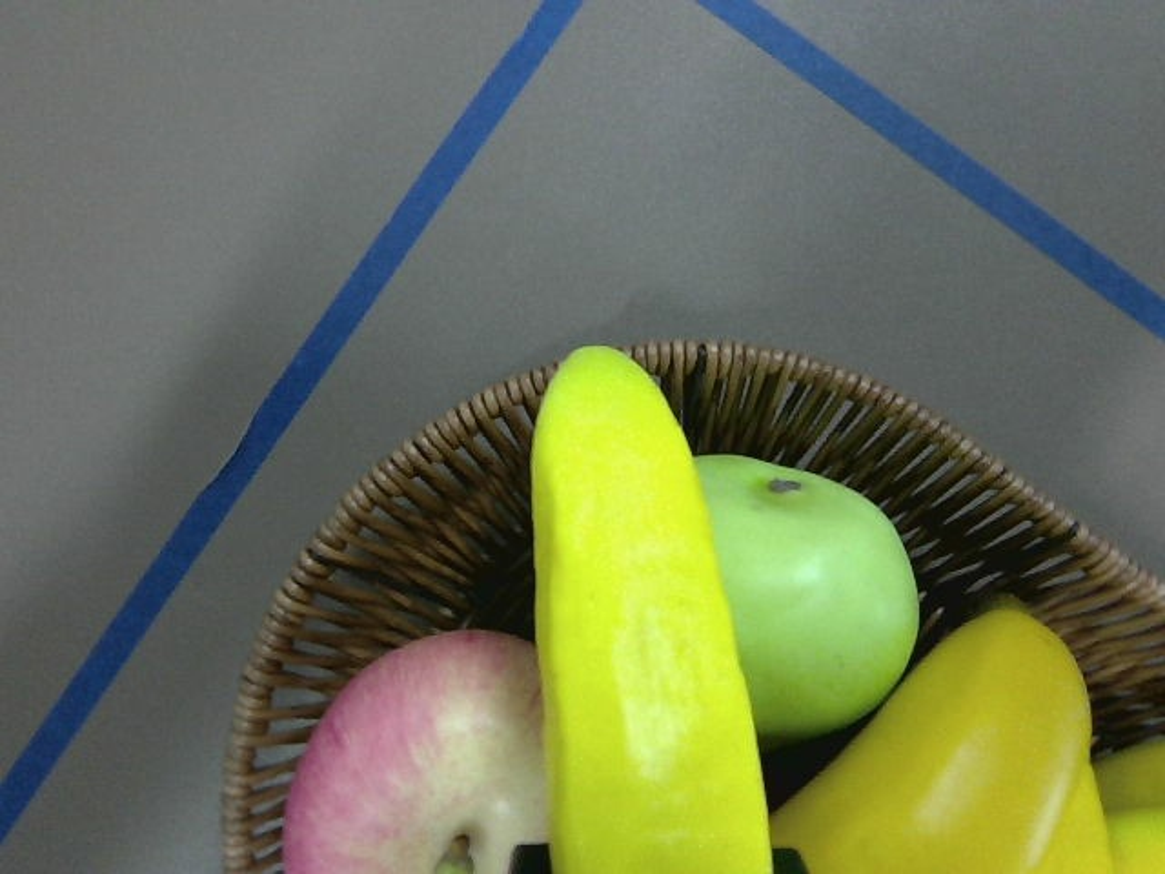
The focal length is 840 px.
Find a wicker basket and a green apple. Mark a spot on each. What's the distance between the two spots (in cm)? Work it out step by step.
Wicker basket: pixel (423, 550), depth ≈ 22.3 cm
Green apple: pixel (814, 563), depth ≈ 17.8 cm
Offset across the image ≈ 9.2 cm
Depth offset = 22.3 - 17.8 = 4.5 cm
Distance = √(offset across the image² + depth offset²) = √(9.2² + 4.5²) = 10.2 cm
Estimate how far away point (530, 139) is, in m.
0.25
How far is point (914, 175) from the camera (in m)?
0.25
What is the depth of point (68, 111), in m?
0.24
